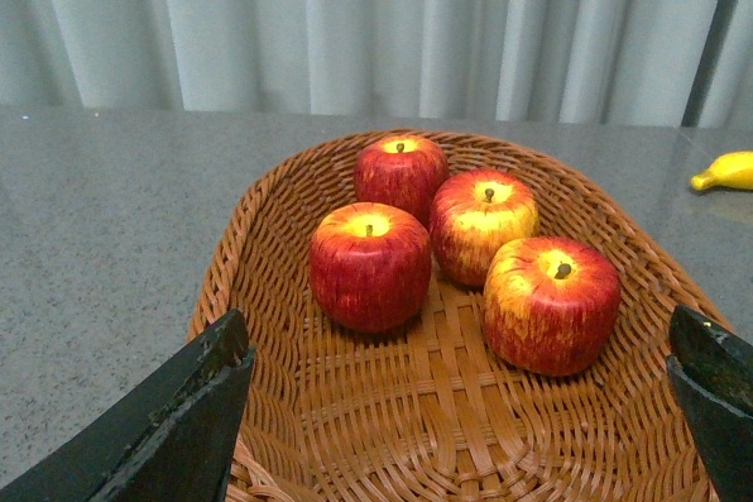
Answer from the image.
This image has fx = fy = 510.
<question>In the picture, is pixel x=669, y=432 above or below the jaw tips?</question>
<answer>below</answer>
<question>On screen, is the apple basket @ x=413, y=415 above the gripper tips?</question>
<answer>no</answer>
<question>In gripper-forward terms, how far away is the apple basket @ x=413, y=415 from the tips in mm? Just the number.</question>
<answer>86</answer>
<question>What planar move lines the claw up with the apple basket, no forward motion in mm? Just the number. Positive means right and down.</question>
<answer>[-4, 142]</answer>
